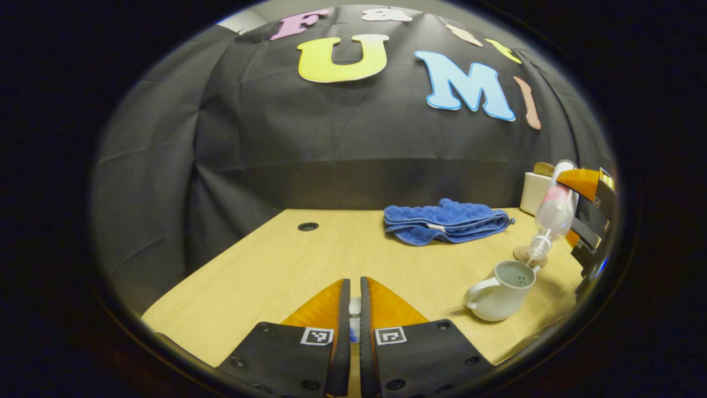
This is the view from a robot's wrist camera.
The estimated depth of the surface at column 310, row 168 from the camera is 53 centimetres.
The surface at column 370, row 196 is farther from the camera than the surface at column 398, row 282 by 31 centimetres.
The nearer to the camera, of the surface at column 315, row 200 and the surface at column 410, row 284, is the surface at column 410, row 284.
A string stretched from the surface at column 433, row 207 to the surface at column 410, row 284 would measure 30 centimetres.
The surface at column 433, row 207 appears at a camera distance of 46 centimetres.
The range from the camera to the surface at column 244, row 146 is 49 centimetres.
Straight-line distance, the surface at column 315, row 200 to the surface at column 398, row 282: 42 centimetres.
